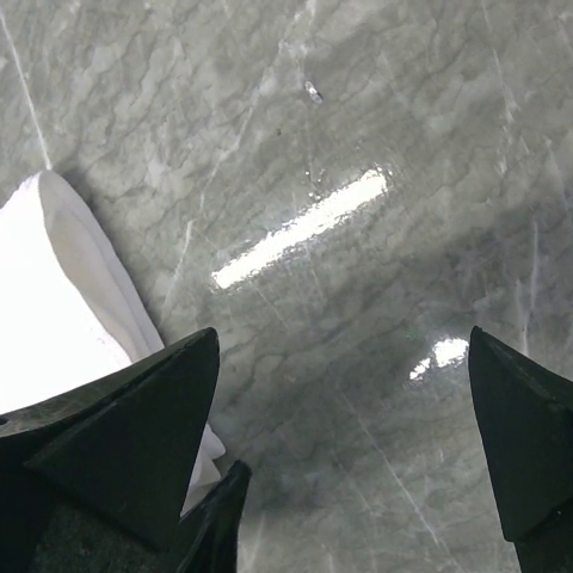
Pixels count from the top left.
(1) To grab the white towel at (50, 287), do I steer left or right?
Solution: left
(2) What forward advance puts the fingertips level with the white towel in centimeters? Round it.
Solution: roughly 6 centimeters
